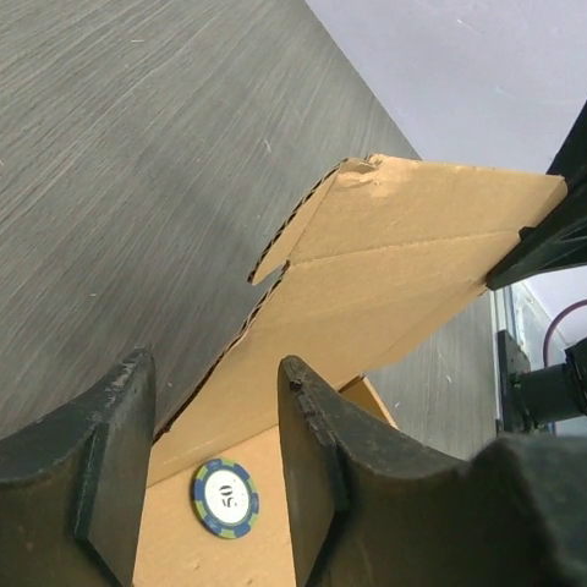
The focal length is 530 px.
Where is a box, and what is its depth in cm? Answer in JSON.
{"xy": [389, 243], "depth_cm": 17.4}
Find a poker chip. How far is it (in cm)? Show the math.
Pixel: (224, 492)
Endpoints: (207, 462), (243, 534)
Size in pixels = sqrt((243 - 207)**2 + (534 - 462)**2) = 80 px
Physical size ~ 4.1 cm
Distance = focal length * physical size / size in pixels = 530 * 4.1 / 80 = 27.2 cm
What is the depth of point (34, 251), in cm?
26.1
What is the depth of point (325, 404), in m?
0.099
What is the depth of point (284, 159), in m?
0.477
